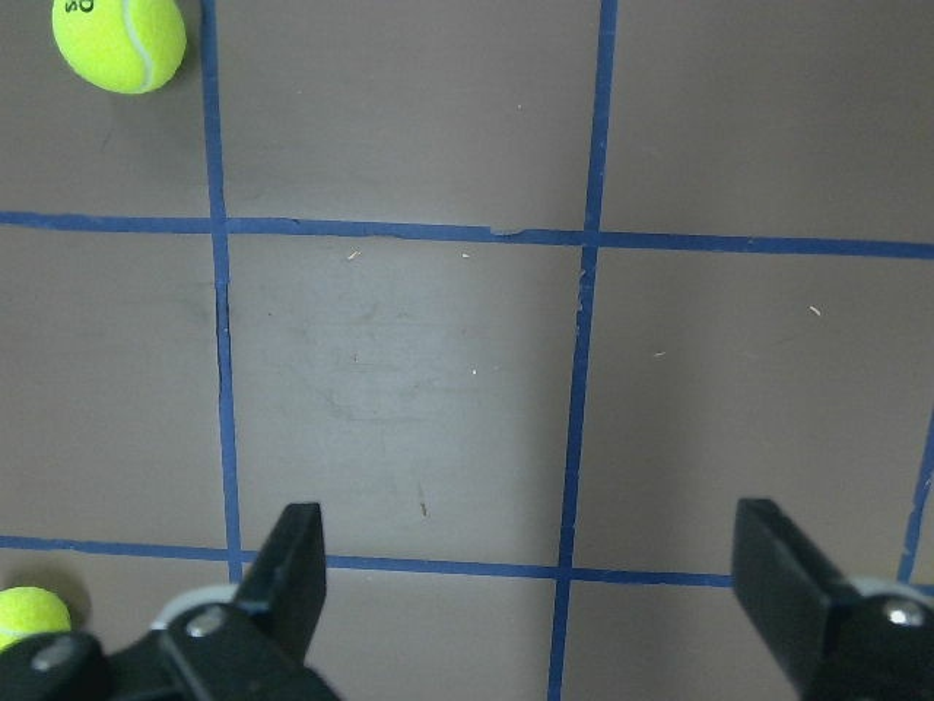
1. would 4.1 in of forward travel leave the gripper short of the tennis ball at pixel column 124, row 44
A. No
B. Yes
B
2. To get my fingers lined up with the tennis ball at pixel column 124, row 44, which way and how far do I move sideways?
A. 8.0 in right
B. 8.0 in left
B
